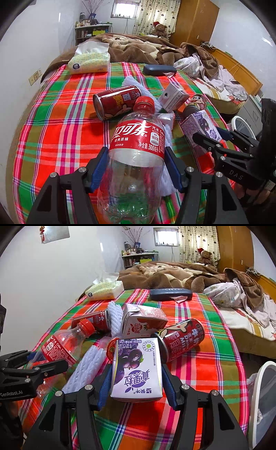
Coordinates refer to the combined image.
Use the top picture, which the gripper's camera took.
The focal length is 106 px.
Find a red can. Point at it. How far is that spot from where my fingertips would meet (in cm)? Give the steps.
Where the fingertips would meet: at (136, 148), depth ≈ 13.1 cm
Red can: at (117, 103), depth ≈ 17.4 cm
Ahead = object depth - fingertip depth = 17.4 - 13.1 = 4.3 cm
Right of the fingertips ≈ -3.1 cm
Down from the fingertips ≈ -6.3 cm
Straight-line distance = √(ahead² + right² + down²) = √(4.3² + (-3.1)² + (-6.3)²) = 8.2 cm
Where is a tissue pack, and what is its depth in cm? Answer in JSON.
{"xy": [89, 62], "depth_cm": 27.2}
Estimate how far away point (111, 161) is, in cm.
9.3
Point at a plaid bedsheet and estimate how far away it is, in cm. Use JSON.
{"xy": [60, 138], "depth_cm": 15.1}
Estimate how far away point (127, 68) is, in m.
0.349
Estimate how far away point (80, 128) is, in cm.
17.3
